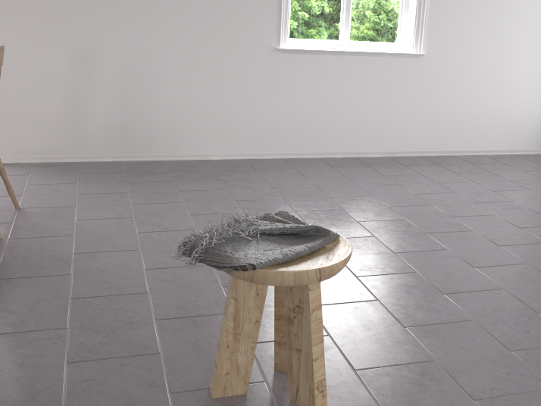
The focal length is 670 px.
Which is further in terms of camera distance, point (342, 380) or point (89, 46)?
point (89, 46)

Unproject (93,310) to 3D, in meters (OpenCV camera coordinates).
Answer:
(-0.67, 0.41, 2.65)

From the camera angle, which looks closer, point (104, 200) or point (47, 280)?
point (47, 280)

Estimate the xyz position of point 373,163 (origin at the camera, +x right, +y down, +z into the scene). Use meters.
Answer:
(0.81, -0.31, 5.25)

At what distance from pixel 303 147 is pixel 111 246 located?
2359 millimetres

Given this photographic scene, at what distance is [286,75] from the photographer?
5125mm

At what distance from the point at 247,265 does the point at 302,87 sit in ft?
11.7

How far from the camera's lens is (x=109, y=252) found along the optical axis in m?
3.23

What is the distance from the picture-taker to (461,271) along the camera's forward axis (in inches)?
124

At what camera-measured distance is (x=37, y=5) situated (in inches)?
180

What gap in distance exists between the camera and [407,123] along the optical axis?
216 inches

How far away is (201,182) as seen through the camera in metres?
4.52

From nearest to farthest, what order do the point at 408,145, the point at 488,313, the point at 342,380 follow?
the point at 342,380
the point at 488,313
the point at 408,145

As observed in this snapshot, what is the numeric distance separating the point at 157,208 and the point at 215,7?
5.71ft

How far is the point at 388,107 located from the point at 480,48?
939mm

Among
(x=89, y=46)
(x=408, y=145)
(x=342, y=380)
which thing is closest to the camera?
(x=342, y=380)

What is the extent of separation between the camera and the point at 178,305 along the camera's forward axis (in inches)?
106

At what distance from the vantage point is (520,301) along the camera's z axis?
2.83 m

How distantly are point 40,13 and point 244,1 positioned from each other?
140 centimetres

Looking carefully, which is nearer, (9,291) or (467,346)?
(467,346)

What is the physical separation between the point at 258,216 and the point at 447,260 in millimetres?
1398

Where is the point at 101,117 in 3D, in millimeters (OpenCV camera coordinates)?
(-1204, -613, 4882)

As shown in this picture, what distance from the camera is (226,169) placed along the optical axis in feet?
16.0
